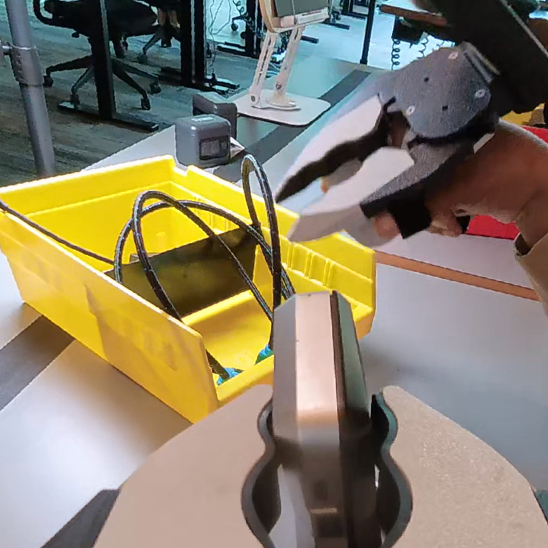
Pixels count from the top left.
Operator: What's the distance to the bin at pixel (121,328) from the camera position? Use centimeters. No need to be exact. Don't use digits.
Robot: forty-seven centimetres
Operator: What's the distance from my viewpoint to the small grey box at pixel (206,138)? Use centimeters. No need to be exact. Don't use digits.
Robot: ninety-two centimetres
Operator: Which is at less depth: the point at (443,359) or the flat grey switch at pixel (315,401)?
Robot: the flat grey switch at pixel (315,401)
